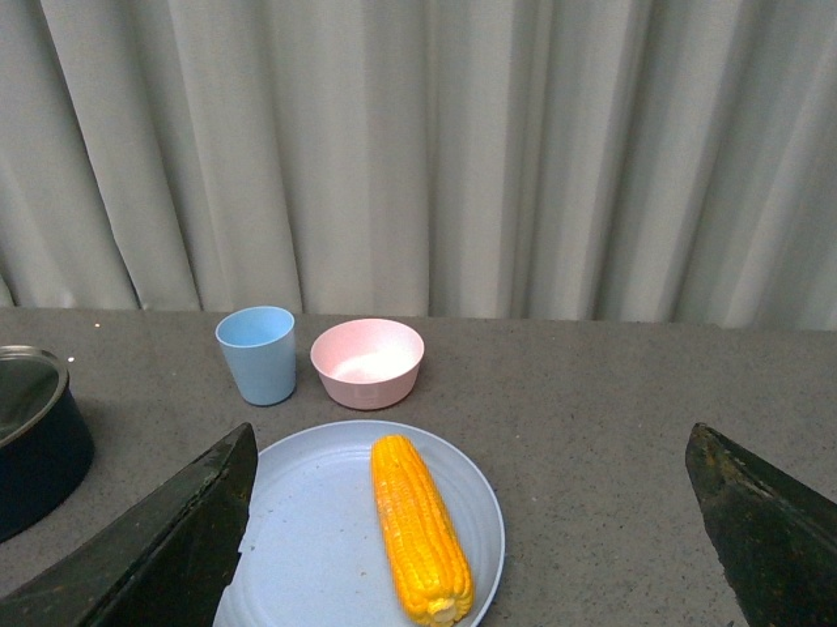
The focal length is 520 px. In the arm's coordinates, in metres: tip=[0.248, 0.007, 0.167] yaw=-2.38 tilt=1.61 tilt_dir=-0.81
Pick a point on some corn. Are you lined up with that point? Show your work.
Corn: at (432, 571)
Going straight down, the gripper lands: below the image
Offset right in the image ≈ -0.006 m
Offset up in the image ≈ 0.137 m
Image right, in the arm's axes = (cos(yaw), sin(yaw)) = (cos(-2.38), sin(-2.38)) = (-0.724, -0.690)
Image up, in the arm's axes = (-sin(yaw), cos(yaw)) = (0.690, -0.724)
Move = offset right × image right + offset up × image up = -0.006 × (-0.724, -0.690) + 0.137 × (0.690, -0.724) = (0.099, -0.095) m
Target = tip + move = (0.248, 0.007) + (0.099, -0.095) = (0.347, -0.088) m
Length of the move = √(0.099² + (-0.095)²) = 0.137 m
Lined up (within 0.02 m)? 0.137 ≥ 0.02, so no
